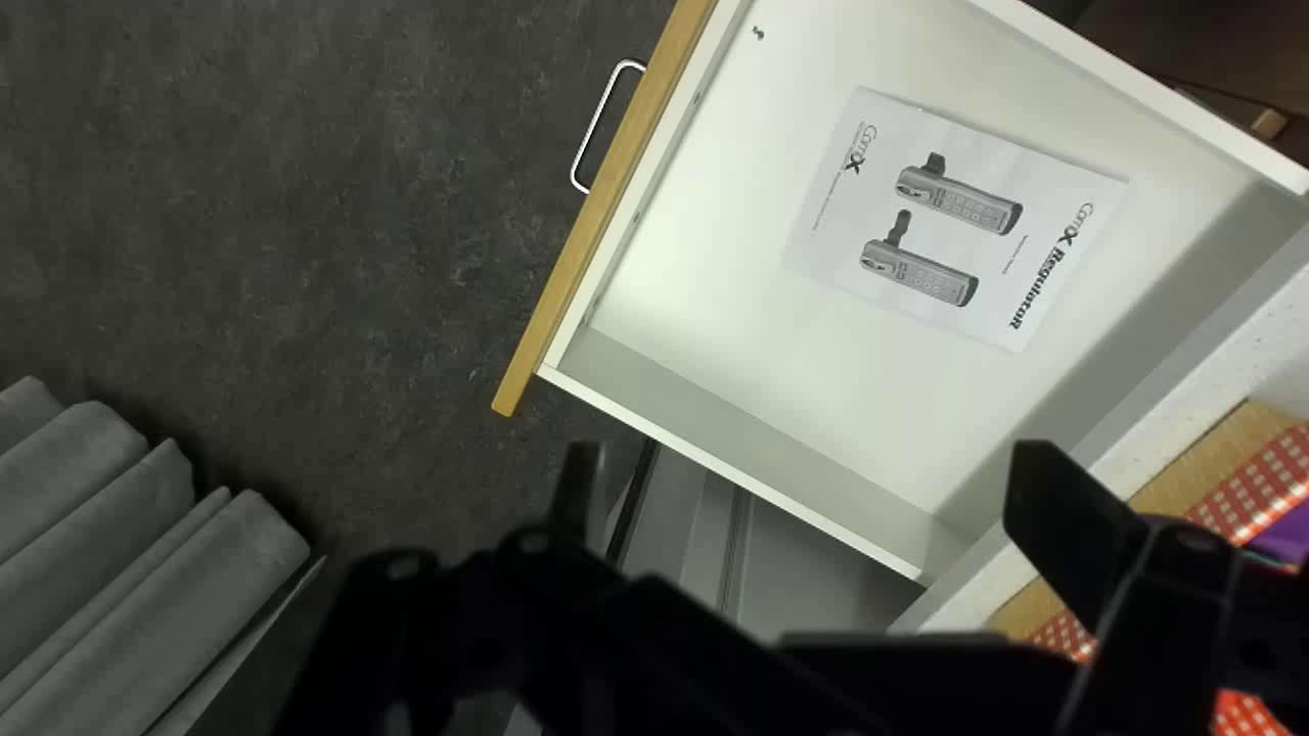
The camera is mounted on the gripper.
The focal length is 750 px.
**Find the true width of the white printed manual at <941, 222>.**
about 21.3 cm

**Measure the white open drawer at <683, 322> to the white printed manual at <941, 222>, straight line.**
about 23.1 cm

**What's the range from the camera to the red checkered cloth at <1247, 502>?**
about 38.8 cm

